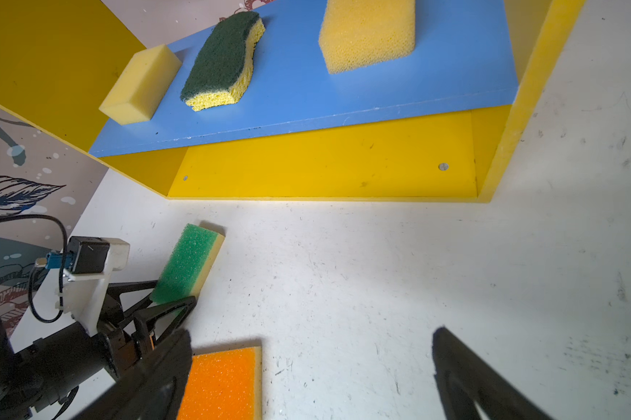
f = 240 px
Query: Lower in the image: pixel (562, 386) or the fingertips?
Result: Pixel (562, 386).
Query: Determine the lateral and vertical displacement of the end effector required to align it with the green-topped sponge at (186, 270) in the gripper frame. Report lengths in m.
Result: Left 0.177m, then down 0.154m.
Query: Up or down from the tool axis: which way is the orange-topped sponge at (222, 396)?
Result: Down.
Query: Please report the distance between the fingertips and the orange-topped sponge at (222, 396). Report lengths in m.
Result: 0.235m.
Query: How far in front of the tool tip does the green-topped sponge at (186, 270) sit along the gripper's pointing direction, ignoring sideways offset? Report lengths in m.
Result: 0.211m.
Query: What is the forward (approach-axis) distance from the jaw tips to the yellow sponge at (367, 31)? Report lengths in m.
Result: 0.144m.
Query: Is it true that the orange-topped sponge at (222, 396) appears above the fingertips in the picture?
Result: No.
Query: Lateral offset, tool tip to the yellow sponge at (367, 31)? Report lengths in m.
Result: Right 0.042m.
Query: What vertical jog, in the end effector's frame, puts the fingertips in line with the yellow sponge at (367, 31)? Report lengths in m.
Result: Up 0.111m.
